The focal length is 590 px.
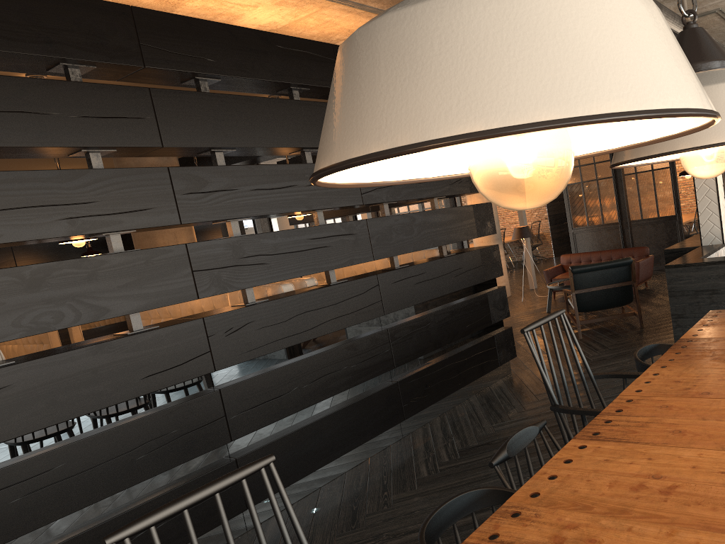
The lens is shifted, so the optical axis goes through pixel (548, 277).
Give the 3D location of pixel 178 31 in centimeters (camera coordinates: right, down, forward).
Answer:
(-191, -126, 302)

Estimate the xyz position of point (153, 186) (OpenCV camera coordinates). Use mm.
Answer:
(-1926, -444, 2867)

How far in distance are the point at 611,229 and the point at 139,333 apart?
875 cm

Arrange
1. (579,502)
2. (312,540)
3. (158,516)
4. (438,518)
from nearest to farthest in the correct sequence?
(158,516), (579,502), (438,518), (312,540)

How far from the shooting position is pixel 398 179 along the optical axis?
2.13ft

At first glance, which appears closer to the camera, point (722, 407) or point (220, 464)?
point (722, 407)

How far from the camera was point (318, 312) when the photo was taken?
3.64m

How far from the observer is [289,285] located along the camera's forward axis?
151 inches

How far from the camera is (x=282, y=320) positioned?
11.2 ft

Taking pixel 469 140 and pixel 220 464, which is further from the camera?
pixel 220 464

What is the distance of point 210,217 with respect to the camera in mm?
3098

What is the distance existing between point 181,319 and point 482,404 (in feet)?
7.47

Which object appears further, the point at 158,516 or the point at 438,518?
the point at 438,518

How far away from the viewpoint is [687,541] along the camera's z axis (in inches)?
47.2

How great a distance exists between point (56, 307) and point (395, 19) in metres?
2.91

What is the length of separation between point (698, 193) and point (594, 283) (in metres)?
1.44

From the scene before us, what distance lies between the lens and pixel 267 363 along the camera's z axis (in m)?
3.38

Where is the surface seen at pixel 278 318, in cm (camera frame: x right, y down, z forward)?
(-156, 23, 340)

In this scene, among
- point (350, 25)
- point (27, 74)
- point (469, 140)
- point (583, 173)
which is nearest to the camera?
point (469, 140)

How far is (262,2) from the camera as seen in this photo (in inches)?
154

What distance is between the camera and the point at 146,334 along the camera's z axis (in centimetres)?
279

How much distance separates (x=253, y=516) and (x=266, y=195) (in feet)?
8.16

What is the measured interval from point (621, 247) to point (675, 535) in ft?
32.0
